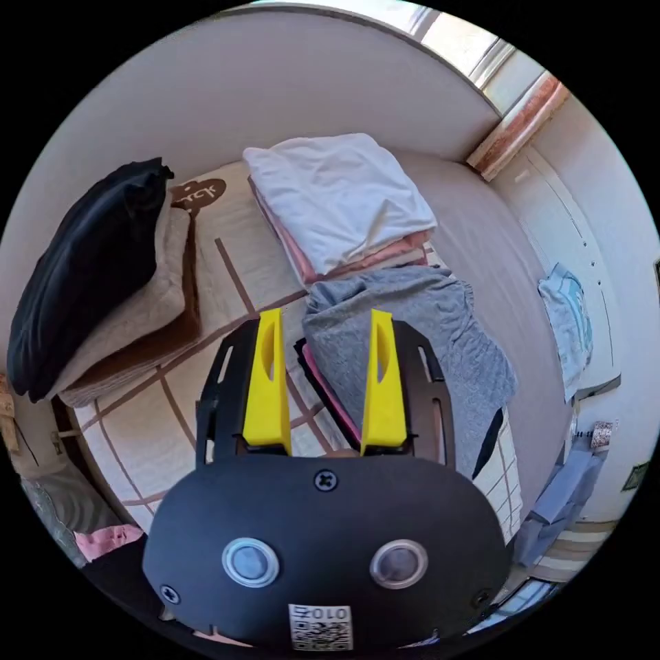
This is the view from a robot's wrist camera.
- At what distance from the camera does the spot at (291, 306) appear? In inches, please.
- It's about 14in away.
